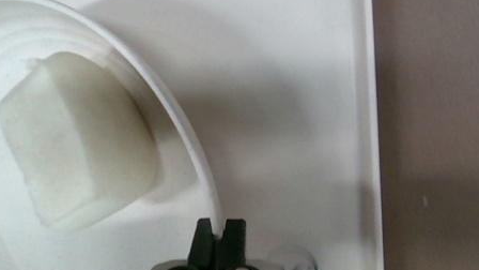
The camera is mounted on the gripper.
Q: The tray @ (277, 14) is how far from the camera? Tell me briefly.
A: The distance from the camera to the tray @ (277, 14) is 185 mm.
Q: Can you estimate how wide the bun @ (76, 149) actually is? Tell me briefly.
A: A grasp on the bun @ (76, 149) requires a jaw opening of about 57 mm.
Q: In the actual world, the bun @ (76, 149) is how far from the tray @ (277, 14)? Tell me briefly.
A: The estimated distance from the tray @ (277, 14) to the bun @ (76, 149) is 104 mm.
